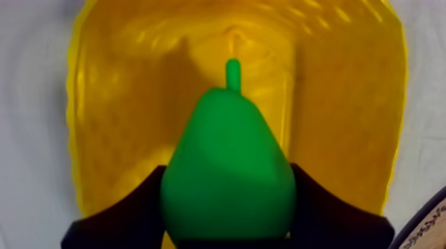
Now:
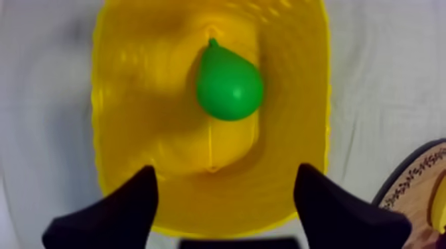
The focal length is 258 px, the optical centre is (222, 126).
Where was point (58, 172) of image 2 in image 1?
[47, 191]
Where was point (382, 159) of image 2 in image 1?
[411, 193]
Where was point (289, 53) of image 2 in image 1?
[339, 81]
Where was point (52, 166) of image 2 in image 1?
[41, 184]
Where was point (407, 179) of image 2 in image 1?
[432, 214]
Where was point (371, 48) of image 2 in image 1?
[415, 69]
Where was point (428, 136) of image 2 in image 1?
out of view
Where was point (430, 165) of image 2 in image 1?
out of view
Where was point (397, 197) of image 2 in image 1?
[419, 233]
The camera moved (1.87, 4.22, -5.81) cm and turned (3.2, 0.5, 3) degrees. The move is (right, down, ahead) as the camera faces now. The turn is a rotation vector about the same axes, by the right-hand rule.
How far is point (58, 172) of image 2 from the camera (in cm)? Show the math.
In image 1: (47, 191)
Lens distortion: too large to triangulate
Estimated depth: about 31.4 cm
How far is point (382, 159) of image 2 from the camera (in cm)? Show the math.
In image 1: (411, 193)
Lens distortion: too large to triangulate
Estimated depth: about 31.5 cm
